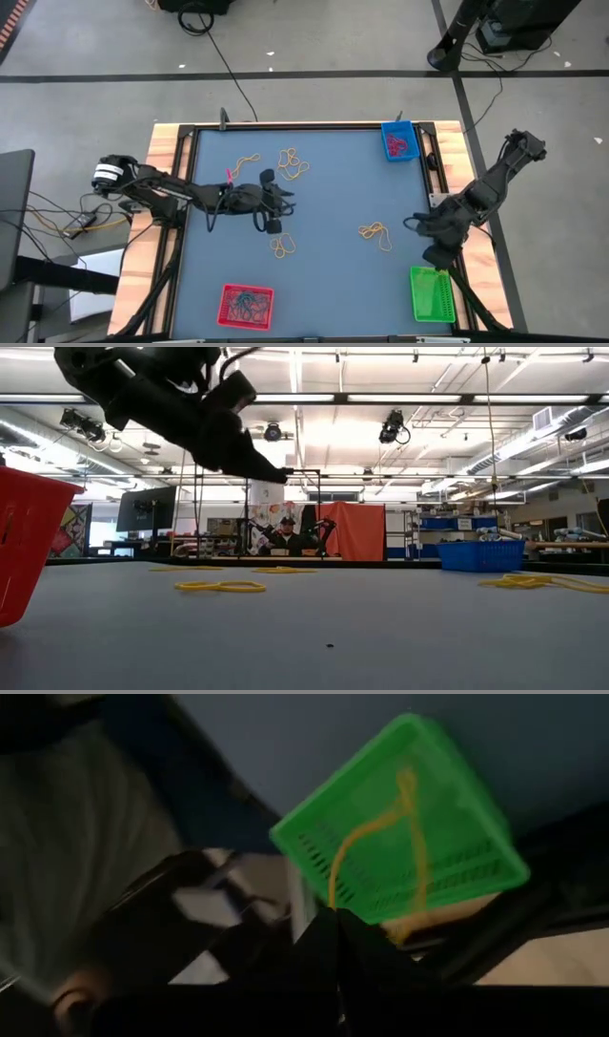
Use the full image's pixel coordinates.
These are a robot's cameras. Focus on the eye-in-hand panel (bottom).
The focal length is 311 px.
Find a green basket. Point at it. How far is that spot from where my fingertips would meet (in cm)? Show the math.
Where the fingertips would meet: pixel (337, 920), depth ≈ 10.9 cm
Green basket: pixel (476, 846), depth ≈ 21.9 cm
Ahead = object depth − fingertip depth = 21.9 − 10.9 = 11.0 cm
Right of the fingertips ≈ 11.0 cm
Down from the fingertips ≈ -3.4 cm
Straight-line distance = √(ahead² + right² + down²) = √(11.0² + 11.0² + (-3.4)²) = 15.9 cm
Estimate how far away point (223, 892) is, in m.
0.654
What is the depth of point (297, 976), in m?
0.061
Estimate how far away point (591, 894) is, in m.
0.153
